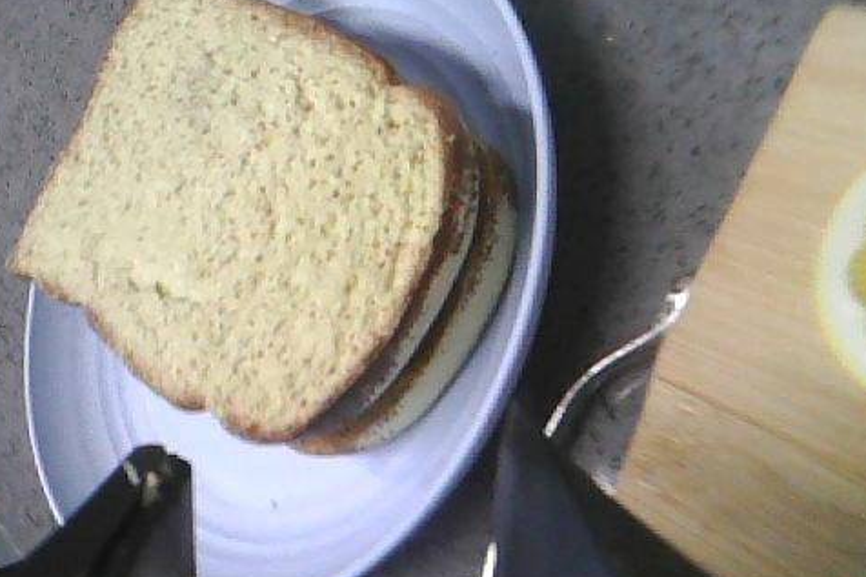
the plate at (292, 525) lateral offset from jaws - left: 0.012 m
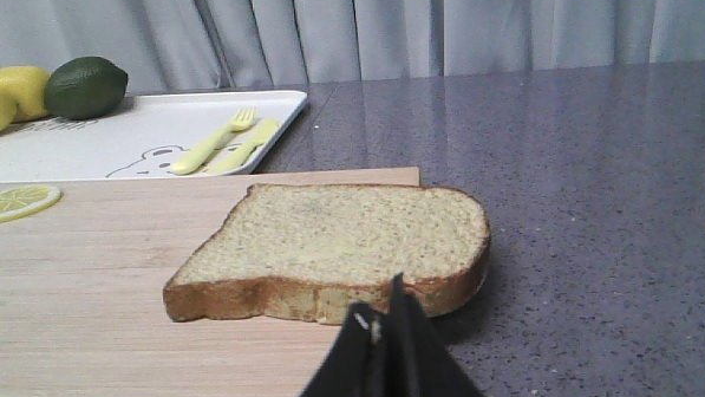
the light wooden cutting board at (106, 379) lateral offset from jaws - left: 0.109 m
